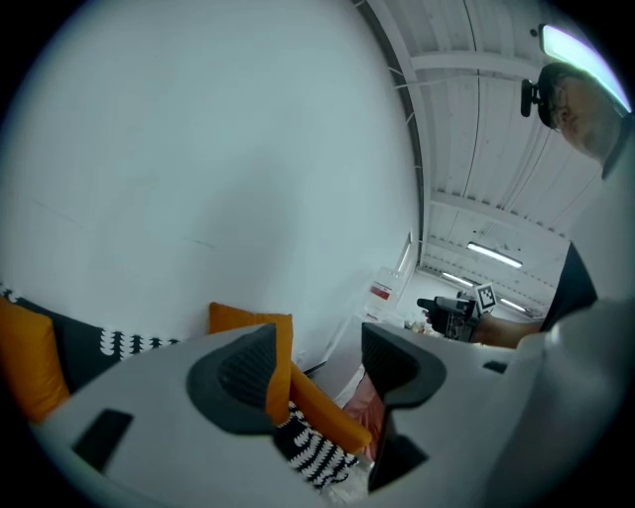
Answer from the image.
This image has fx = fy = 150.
**Question:** Tell me if the point at (272, 145) is nearer to the camera than 22 cm. (yes/no)
**Answer:** No

**Question:** Pick the nearer of the point at (349, 317) and the point at (271, 185).
**Answer:** The point at (271, 185)

**Question:** Please report the distance between the lens and the point at (278, 137).
**Answer:** 41.2 cm

**Question:** Would the point at (184, 241) be farther from the viewpoint than the point at (322, 122)? (yes/no)
**Answer:** No

**Question:** Work out how far the point at (357, 353) is from the camera's viewpoint.
**Answer:** 105.4 cm

